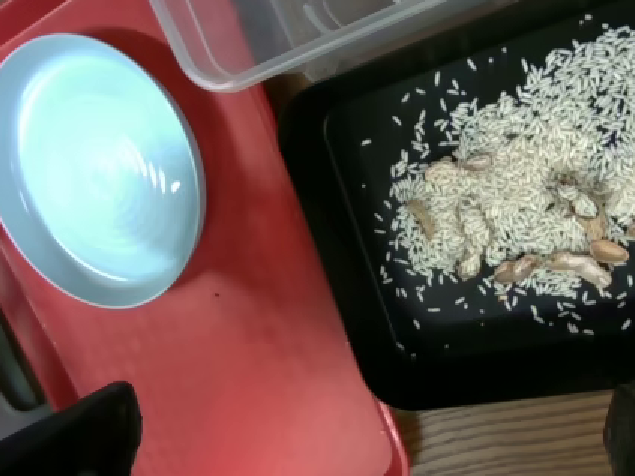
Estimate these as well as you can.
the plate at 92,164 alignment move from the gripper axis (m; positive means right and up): -0.199, -0.029
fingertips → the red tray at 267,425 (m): 0.299
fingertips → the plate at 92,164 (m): 0.325
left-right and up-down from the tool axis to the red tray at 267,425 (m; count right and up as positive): -0.079, -0.212
